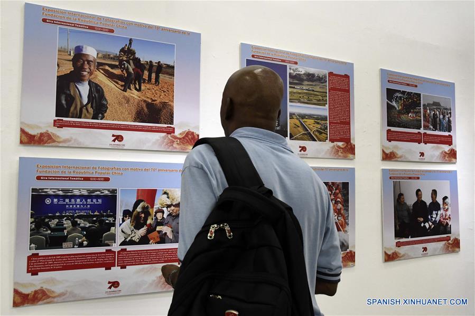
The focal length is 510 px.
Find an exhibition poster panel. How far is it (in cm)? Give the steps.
Position in the image: (101, 80)
Opposite edges: (23, 66), (197, 99)
Apparent size = √((197 - 23)² + (99 - 66)²) = 177 px
Physical size ≈ 86.3 cm
Depth = focal length × physical size / apparent size = 510 × 86.3 / 177 = 248.7 cm
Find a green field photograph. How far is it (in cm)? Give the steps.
Position in the image: (308, 123)
Opposite edges: (288, 116), (327, 131)
Apparent size = √((327 - 288)² + (131 - 116)²) = 42 px
Physical size ≈ 24.0 cm
Depth = focal length × physical size / apparent size = 510 × 24.0 / 42 = 291.4 cm
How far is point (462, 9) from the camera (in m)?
3.600
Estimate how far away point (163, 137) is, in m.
2.594
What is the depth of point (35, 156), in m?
2.368
